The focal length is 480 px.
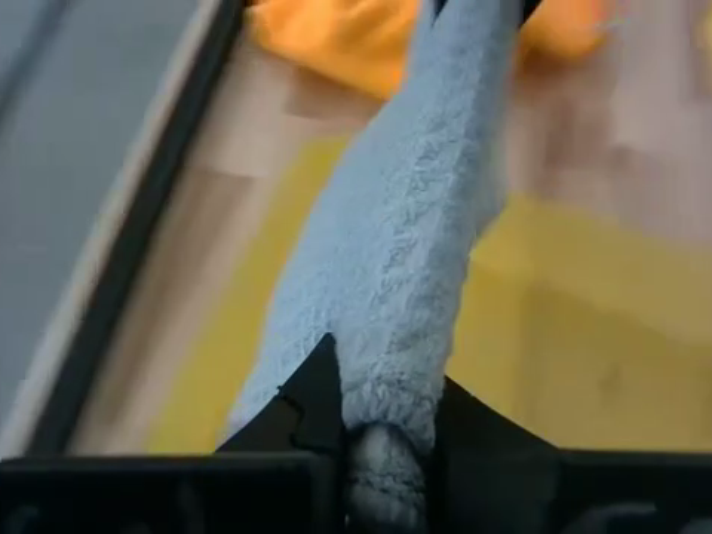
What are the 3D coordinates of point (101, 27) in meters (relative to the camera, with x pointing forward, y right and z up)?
(1.554, -0.863, 0.813)

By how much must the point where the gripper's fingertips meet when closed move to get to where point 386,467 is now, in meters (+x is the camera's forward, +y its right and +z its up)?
(-0.044, 0.004, -0.007)

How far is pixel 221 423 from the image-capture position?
0.26 metres

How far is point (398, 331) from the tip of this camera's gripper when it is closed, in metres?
0.03

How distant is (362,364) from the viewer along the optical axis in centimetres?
8.0

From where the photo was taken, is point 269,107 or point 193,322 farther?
point 269,107

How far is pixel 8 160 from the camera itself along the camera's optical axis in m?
1.35

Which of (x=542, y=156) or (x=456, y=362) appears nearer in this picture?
(x=456, y=362)

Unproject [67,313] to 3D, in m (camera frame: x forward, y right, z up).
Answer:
(0.268, -0.170, -0.028)

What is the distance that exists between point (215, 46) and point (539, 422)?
12.72 inches

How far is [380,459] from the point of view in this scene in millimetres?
66

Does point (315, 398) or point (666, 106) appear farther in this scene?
point (666, 106)

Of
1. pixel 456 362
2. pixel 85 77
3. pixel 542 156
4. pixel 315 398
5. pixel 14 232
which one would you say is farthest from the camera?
pixel 85 77

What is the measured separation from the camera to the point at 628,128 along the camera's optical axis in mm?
330

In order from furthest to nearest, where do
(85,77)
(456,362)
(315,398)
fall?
(85,77), (456,362), (315,398)

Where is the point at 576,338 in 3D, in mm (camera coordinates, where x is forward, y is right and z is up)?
(276, 121, -40)

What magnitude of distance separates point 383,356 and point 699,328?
0.893 ft

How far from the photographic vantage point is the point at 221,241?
29.8 centimetres

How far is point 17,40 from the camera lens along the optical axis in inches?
61.11

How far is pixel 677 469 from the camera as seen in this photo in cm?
3.7

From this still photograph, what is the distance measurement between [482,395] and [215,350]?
0.15 m

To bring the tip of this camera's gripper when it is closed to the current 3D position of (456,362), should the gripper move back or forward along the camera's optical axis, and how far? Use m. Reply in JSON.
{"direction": "forward", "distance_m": 0.161}

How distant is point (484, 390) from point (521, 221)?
10.7 centimetres

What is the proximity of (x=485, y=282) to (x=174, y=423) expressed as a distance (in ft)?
0.64

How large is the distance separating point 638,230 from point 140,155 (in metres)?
0.32

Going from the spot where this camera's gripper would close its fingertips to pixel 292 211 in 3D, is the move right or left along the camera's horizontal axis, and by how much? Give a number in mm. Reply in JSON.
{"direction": "left", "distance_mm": 41}

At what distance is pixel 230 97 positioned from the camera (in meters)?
0.34
